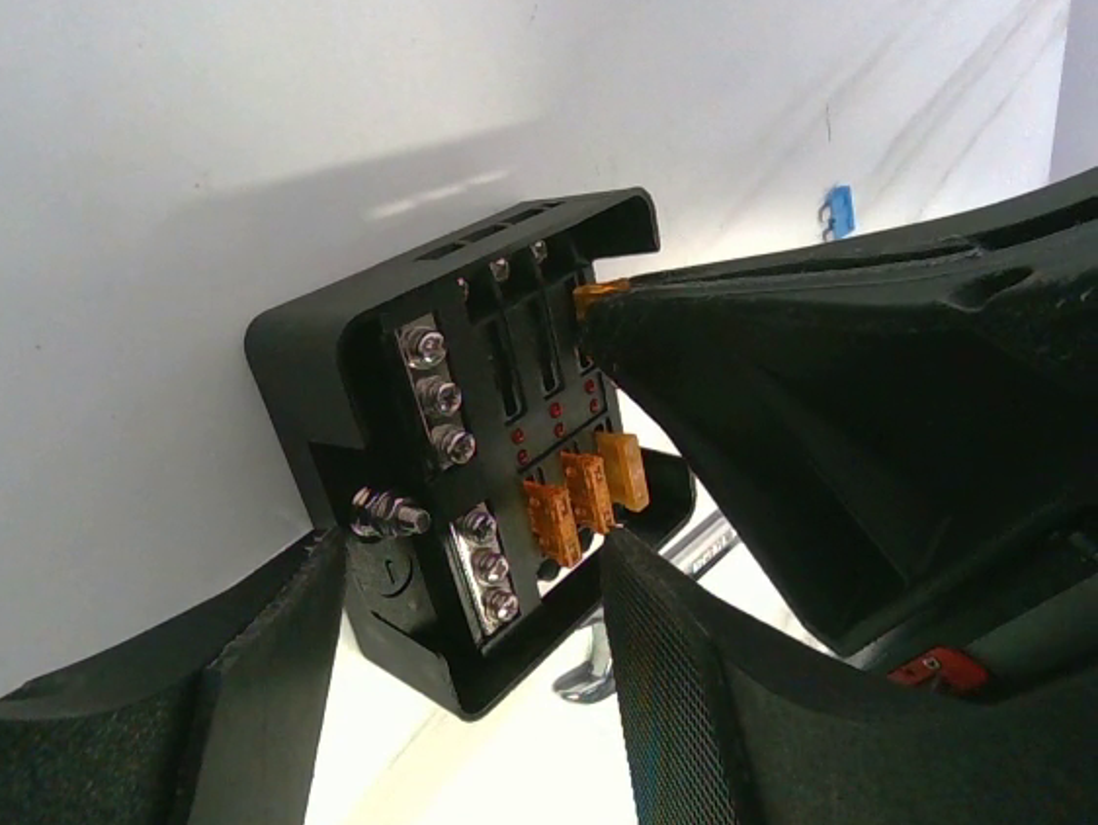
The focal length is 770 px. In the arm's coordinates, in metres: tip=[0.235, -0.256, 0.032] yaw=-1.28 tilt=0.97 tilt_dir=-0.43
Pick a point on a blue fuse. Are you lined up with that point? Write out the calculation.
Blue fuse: pixel (839, 202)
Spot straight below the gripper: (440, 537)
Offset right in the picture: about 0.225 m
Offset up in the picture: about 0.079 m
Picture right, in the arm's axes = (cos(yaw), sin(yaw)) = (cos(-1.28), sin(-1.28)) = (0.287, -0.958)
Picture up, in the arm's axes = (-sin(yaw), cos(yaw)) = (0.958, 0.287)
Move = offset right * picture right + offset up * picture up = 0.225 * (0.287, -0.958) + 0.079 * (0.958, 0.287) = (0.140, -0.193) m
Target = tip + move = (0.235, -0.256) + (0.140, -0.193) = (0.375, -0.449) m
Distance to move = sqrt(0.140^2 + (-0.193)^2) = 0.238 m
Lined up (within 0.02 m)? 0.238 >= 0.02, so no
